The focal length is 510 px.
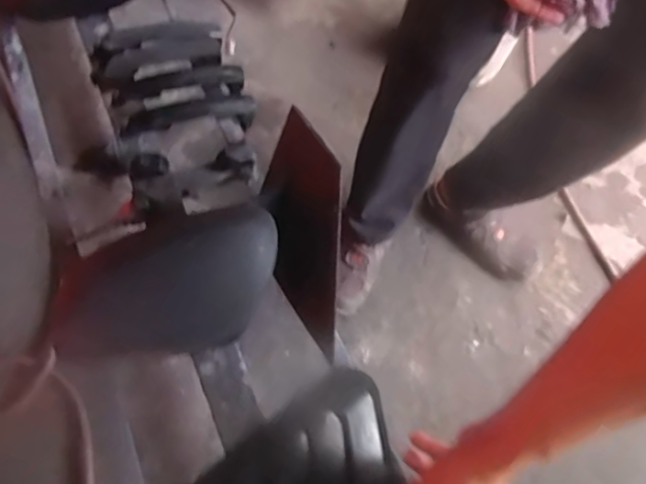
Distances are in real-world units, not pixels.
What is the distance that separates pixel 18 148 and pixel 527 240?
1034 mm

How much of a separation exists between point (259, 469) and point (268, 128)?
754 mm

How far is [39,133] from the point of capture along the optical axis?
2.169 ft

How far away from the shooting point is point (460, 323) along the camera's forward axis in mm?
968

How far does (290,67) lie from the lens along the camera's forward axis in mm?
1166

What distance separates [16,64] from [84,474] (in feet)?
2.027

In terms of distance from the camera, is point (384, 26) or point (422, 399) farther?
point (384, 26)

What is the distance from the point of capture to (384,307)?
95.1 centimetres

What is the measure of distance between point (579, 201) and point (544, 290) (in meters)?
0.231

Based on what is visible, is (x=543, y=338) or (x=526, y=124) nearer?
(x=526, y=124)

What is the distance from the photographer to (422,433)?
2.835ft

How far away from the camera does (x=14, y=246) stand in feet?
3.155

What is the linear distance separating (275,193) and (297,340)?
16.80 inches

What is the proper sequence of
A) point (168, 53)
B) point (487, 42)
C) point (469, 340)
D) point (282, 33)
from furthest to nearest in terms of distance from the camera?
point (282, 33) > point (469, 340) > point (168, 53) > point (487, 42)

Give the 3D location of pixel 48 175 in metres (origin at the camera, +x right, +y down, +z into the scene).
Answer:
(-0.346, -0.084, 0.644)

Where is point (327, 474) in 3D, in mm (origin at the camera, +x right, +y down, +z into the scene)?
(4, 236, 518)

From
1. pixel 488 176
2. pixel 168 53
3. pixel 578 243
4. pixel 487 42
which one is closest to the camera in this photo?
pixel 487 42

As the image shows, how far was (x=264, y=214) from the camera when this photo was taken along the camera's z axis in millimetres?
517

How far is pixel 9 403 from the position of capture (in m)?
0.793

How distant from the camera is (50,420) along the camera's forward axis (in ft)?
2.648

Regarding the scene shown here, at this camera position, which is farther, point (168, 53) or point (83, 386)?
point (83, 386)

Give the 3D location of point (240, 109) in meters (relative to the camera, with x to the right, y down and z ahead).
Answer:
(-0.113, -0.183, 0.706)

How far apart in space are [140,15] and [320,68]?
41.6cm
